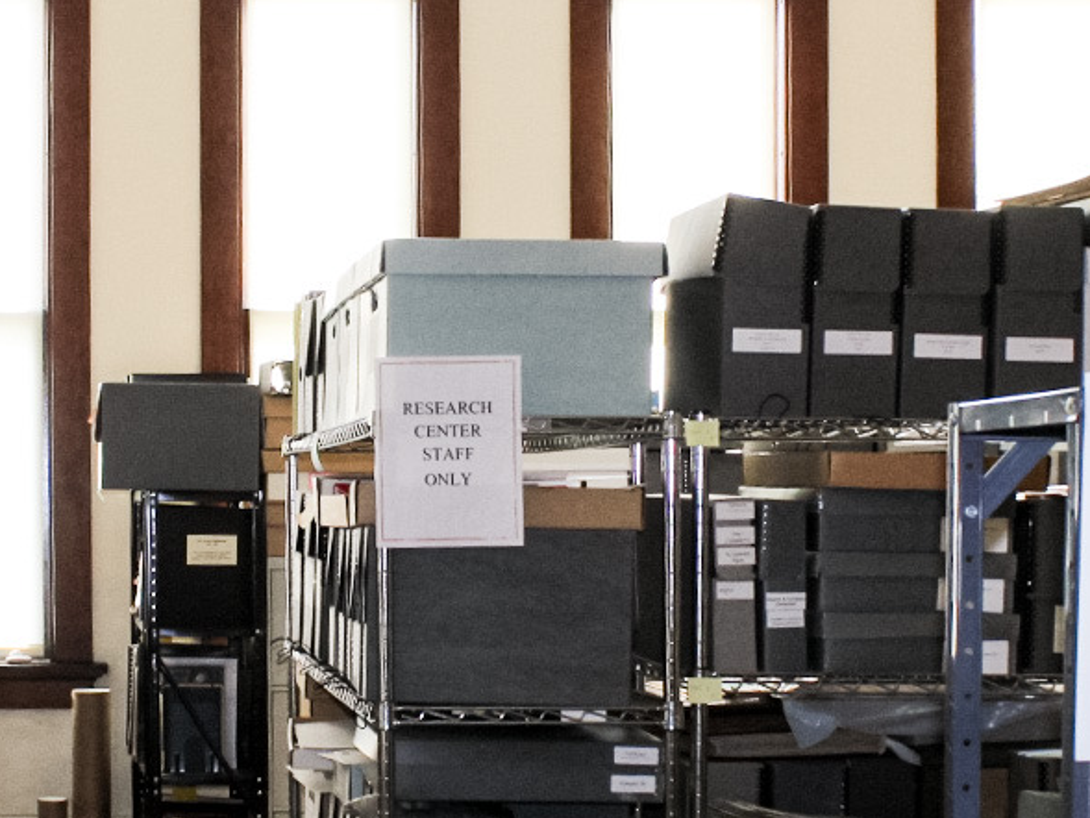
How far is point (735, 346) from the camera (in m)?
3.484
